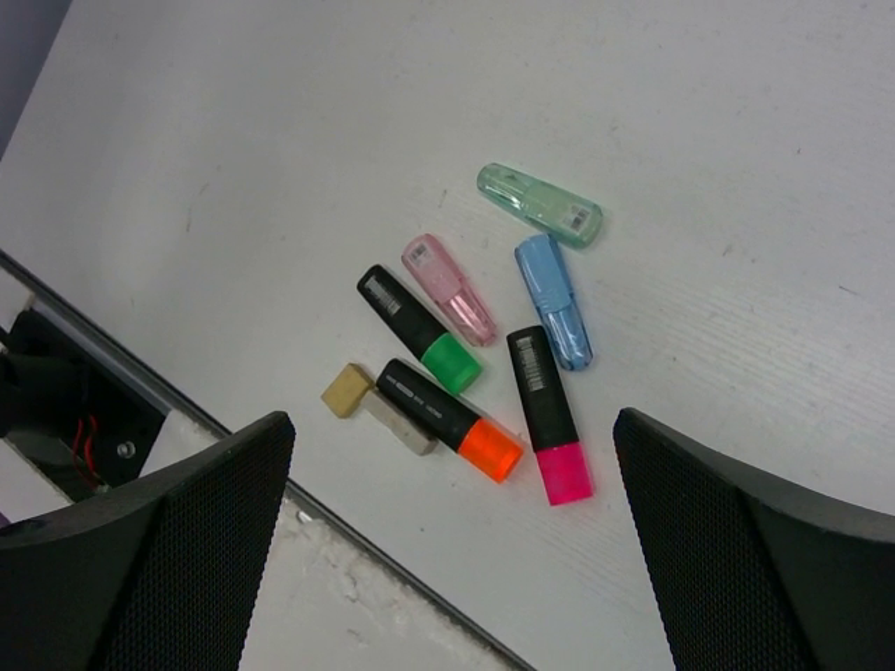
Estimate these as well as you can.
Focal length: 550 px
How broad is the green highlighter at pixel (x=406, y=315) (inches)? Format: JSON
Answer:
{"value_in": 1.0}
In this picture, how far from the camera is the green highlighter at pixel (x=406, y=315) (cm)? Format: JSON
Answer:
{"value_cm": 35.6}
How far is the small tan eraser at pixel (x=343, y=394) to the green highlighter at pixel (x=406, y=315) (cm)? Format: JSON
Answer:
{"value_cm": 6.9}
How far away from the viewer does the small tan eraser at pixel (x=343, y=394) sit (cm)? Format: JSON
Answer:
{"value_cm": 36.8}
